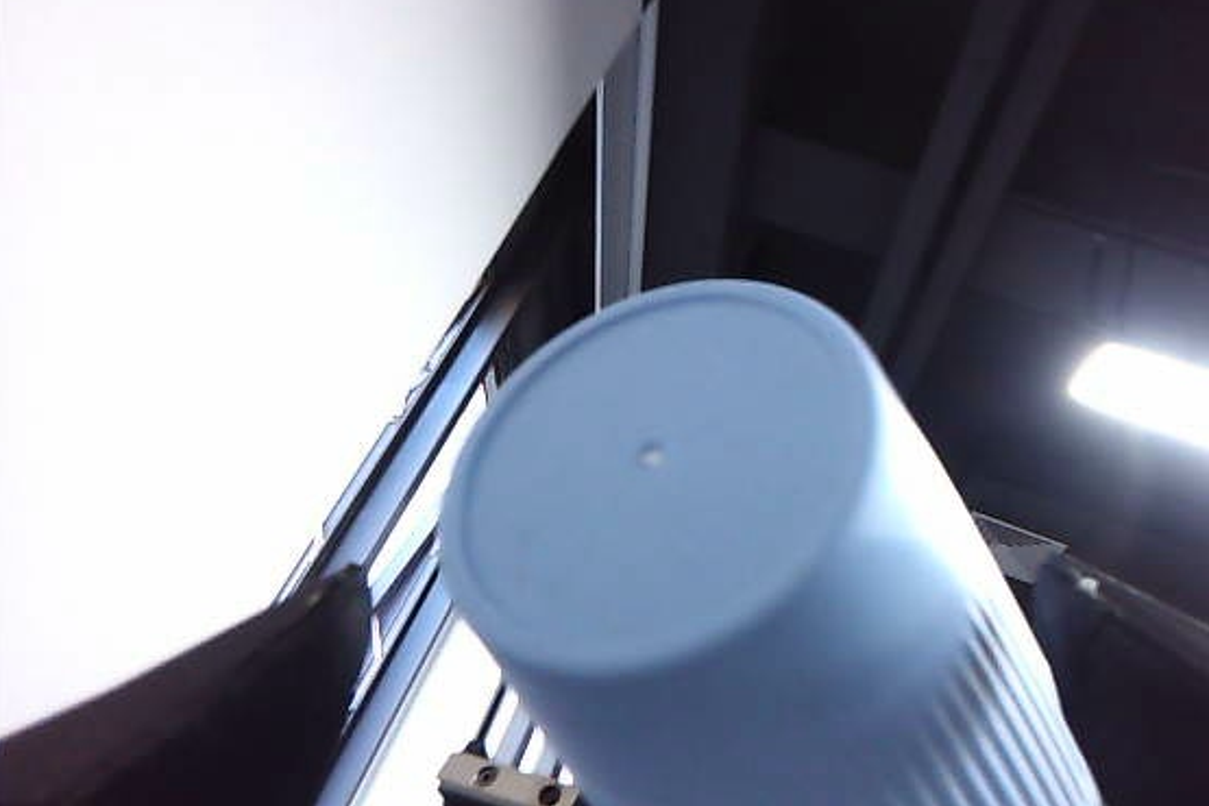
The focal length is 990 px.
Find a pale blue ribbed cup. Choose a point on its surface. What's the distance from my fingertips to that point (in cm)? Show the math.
Where the fingertips would meet: at (704, 591), depth ≈ 13.3 cm
Pale blue ribbed cup: at (711, 521), depth ≈ 10.2 cm
Forward = object depth − fingertip depth = 10.2 − 13.3 = -3.1 cm
Right of the fingertips ≈ 0.1 cm
Down from the fingertips ≈ -1.3 cm
Total distance = √(forward² + right² + down²) = √((-3.1)² + 0.1² + (-1.3)²) = 3.4 cm
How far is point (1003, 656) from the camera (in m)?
0.11
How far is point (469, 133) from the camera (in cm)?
136.8
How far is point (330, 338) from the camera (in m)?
1.20
